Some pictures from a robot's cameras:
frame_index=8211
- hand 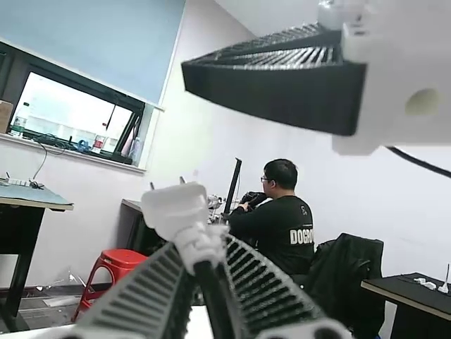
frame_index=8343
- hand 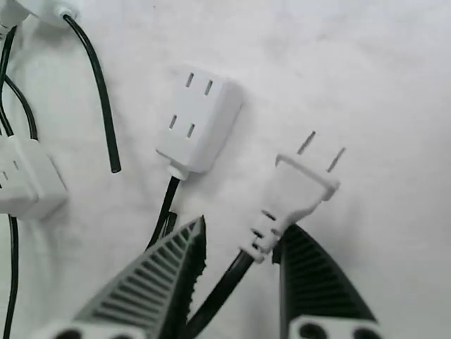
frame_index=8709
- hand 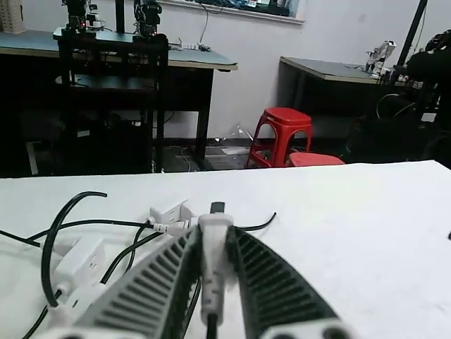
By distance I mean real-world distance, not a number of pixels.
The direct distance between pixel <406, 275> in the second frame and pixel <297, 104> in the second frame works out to 0.08 meters.
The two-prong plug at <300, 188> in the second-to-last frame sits 0.11 meters from the camera.
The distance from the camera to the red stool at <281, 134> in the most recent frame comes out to 1.96 meters.
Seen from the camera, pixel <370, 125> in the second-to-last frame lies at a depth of 0.13 meters.
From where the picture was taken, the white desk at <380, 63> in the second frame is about 0.13 meters away.
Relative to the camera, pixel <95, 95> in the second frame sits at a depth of 0.21 meters.
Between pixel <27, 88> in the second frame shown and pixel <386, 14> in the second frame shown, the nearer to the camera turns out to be pixel <386, 14> in the second frame shown.
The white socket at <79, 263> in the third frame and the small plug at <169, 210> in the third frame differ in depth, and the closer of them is the white socket.
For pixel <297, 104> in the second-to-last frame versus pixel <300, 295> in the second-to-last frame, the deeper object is pixel <297, 104> in the second-to-last frame.
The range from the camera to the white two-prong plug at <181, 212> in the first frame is 0.11 meters.
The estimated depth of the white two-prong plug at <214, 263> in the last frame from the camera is 0.11 meters.
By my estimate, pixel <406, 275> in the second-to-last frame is 0.12 meters from the camera.
